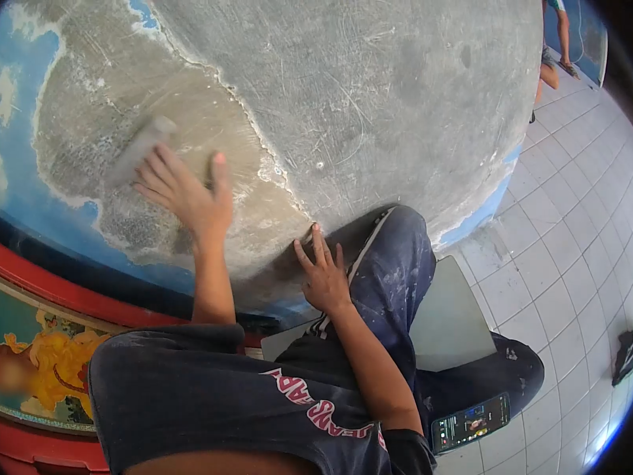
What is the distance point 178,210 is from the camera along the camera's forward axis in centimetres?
31.0

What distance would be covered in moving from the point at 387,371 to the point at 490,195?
70.4 cm

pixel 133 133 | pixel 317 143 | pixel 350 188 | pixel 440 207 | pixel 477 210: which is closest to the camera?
pixel 133 133

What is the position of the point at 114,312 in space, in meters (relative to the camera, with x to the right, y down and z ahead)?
(-0.403, 0.153, 0.346)

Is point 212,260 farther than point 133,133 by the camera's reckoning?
Yes

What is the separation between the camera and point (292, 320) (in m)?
1.054

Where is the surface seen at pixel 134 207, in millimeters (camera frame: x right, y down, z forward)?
(-284, -49, 303)

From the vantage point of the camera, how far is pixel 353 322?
0.395 metres

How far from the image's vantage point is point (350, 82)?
262mm

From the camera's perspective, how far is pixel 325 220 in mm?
507

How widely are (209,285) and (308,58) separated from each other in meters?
0.344

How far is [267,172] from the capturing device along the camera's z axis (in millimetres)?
351

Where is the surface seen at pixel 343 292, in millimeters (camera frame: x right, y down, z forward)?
(52, 103, 452)

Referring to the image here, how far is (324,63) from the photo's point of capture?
0.757ft

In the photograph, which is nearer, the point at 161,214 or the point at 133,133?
the point at 133,133

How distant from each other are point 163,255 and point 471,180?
777mm

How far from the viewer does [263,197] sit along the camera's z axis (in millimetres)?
395

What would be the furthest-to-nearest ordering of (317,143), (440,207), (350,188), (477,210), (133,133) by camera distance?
1. (477,210)
2. (440,207)
3. (350,188)
4. (317,143)
5. (133,133)

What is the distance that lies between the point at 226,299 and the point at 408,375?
36.2cm

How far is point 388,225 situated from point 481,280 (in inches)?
25.11

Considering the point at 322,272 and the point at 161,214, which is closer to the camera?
the point at 161,214

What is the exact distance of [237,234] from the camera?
45.6 cm

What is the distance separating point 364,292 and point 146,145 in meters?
0.423
